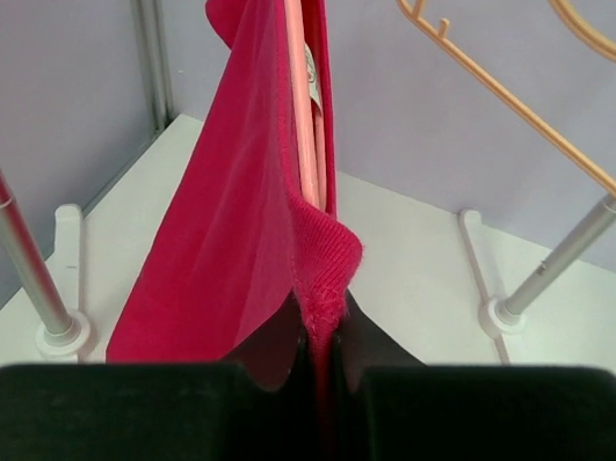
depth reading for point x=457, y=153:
64.7 centimetres
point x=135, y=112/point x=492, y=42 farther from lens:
point x=135, y=112
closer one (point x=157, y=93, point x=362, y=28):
point x=362, y=28
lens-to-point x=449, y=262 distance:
67.3 centimetres
